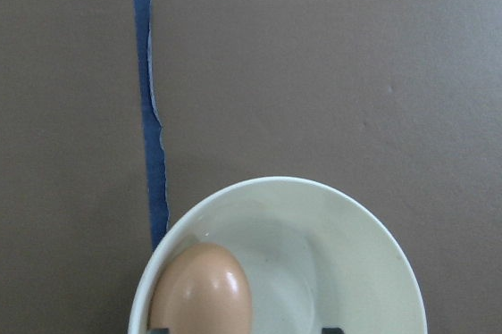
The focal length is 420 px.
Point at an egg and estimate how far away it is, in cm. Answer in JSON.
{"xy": [201, 296], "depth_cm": 16.3}
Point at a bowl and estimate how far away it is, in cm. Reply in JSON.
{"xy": [324, 265], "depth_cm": 20.9}
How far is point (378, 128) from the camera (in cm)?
24.3
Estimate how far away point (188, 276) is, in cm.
16.8
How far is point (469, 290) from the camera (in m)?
0.23
